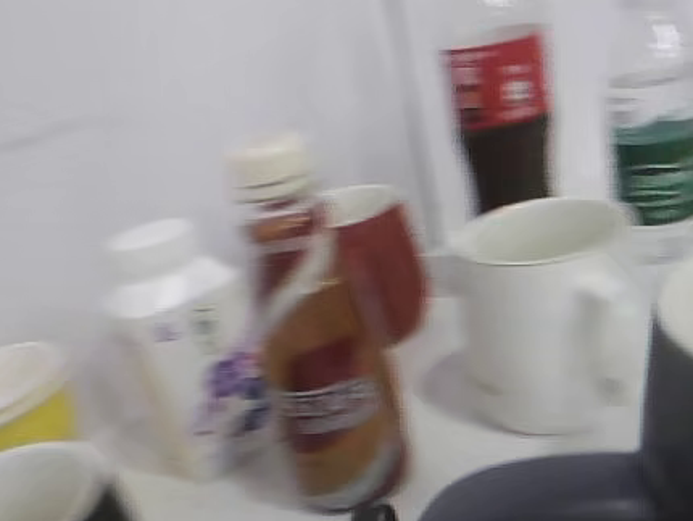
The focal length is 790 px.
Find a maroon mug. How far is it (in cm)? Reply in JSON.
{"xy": [376, 242], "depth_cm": 46.0}
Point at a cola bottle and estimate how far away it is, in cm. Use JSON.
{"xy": [498, 41], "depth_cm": 44.4}
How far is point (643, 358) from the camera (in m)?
0.34
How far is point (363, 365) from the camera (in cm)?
32.8
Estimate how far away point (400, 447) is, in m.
0.35
